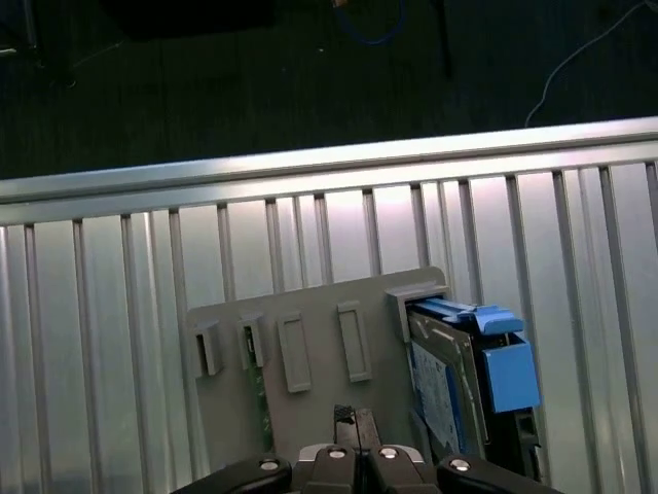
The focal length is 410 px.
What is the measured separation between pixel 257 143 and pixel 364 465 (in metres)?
1.030

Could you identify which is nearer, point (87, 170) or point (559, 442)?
point (559, 442)

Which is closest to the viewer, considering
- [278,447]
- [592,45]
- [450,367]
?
[450,367]

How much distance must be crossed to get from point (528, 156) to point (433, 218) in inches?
3.76

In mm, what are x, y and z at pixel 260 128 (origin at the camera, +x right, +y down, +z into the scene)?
(-180, -324, 1063)

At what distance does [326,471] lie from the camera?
0.313ft

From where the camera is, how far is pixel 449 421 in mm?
222

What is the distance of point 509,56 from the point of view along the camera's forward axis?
111.4cm

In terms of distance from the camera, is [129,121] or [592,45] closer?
[129,121]

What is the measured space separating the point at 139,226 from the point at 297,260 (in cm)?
13.0

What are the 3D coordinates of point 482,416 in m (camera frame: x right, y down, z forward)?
(0.066, 0.071, 0.174)

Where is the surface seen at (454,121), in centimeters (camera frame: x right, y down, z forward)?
(33.9, -35.1, 109.3)

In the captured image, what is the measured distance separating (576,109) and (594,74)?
11.9 centimetres

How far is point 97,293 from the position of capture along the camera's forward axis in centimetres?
32.1

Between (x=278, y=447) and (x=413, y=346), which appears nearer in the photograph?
(x=413, y=346)

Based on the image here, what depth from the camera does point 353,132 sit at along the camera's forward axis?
1.072 m

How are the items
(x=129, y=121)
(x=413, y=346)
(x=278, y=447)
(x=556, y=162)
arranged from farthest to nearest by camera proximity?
(x=129, y=121), (x=556, y=162), (x=278, y=447), (x=413, y=346)

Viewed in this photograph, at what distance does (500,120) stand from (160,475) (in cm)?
112.4

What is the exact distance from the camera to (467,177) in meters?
0.333

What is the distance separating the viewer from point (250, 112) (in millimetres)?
1063

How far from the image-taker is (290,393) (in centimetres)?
31.5

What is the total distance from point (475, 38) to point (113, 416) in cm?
120.8

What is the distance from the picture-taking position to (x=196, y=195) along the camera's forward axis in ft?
1.075
